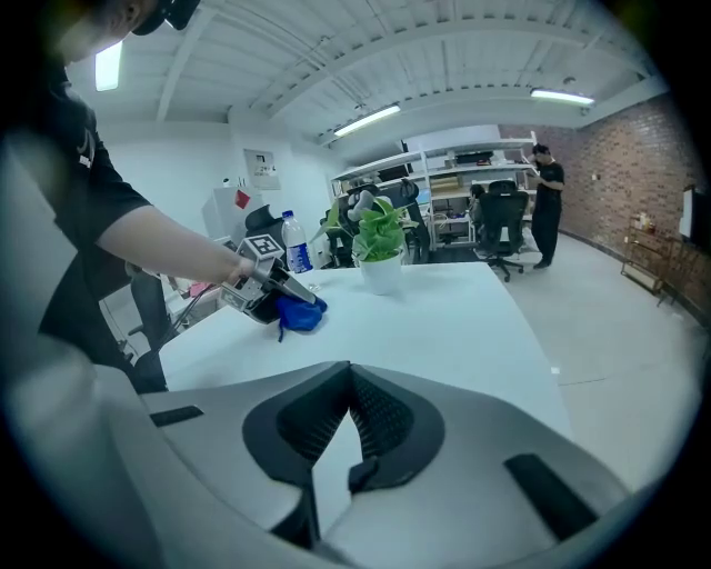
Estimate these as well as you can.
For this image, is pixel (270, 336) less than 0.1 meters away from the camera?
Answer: No.
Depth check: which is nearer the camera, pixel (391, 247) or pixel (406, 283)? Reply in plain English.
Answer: Of pixel (391, 247) and pixel (406, 283), the shallower in depth is pixel (391, 247).
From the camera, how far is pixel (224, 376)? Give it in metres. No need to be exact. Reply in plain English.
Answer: The camera is separated from pixel (224, 376) by 0.22 meters.
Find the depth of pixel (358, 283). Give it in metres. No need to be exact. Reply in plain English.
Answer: Along the camera's viewing axis, pixel (358, 283) is 0.46 meters out.
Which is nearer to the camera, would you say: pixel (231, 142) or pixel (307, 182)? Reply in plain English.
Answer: Between pixel (231, 142) and pixel (307, 182), the one closer to the camera is pixel (231, 142).
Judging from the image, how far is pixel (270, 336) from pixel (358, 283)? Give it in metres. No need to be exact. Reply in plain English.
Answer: The vector from pixel (270, 336) to pixel (358, 283) has a length of 0.26 meters.
